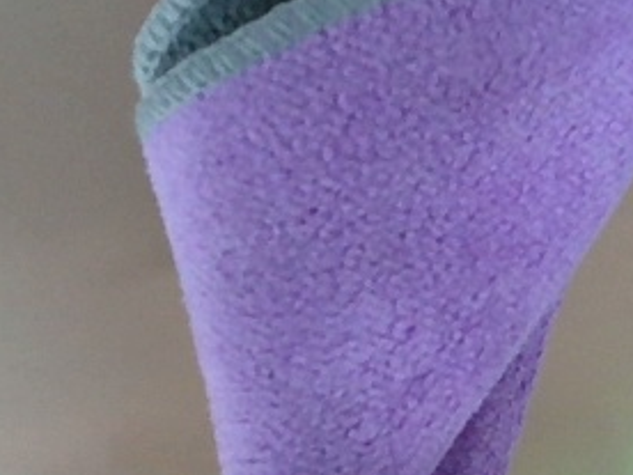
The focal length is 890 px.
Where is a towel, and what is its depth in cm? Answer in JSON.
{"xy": [411, 83], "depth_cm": 11.7}
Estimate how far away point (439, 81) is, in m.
0.118
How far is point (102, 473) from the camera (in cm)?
70.2
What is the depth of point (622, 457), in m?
0.578
